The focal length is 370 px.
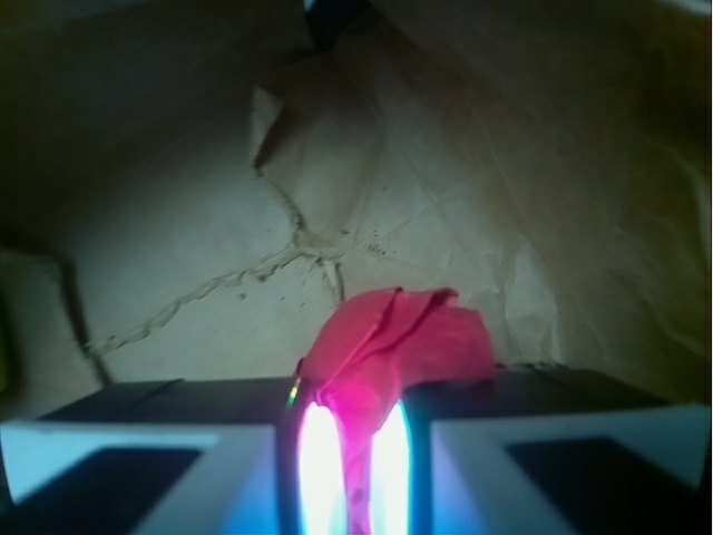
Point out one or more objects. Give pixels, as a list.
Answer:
- red paper [406, 341]

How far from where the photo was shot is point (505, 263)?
14.2 centimetres

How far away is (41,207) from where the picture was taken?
0.512 feet

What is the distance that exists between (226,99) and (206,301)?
0.294 feet

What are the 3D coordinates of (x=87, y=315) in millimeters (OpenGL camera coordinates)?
(-107, -19, -152)

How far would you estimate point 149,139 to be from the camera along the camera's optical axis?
161 millimetres

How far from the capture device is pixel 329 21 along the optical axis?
0.471 feet

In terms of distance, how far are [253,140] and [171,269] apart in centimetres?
6.6

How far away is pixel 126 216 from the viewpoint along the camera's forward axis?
15.8 centimetres

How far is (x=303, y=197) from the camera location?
15.7 centimetres

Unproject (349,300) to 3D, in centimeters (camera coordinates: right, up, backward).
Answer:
(0.4, -1.1, -15.0)

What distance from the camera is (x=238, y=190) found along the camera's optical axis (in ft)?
0.52

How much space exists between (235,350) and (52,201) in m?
0.11

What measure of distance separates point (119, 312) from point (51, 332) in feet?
0.10

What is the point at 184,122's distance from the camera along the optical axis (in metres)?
0.16
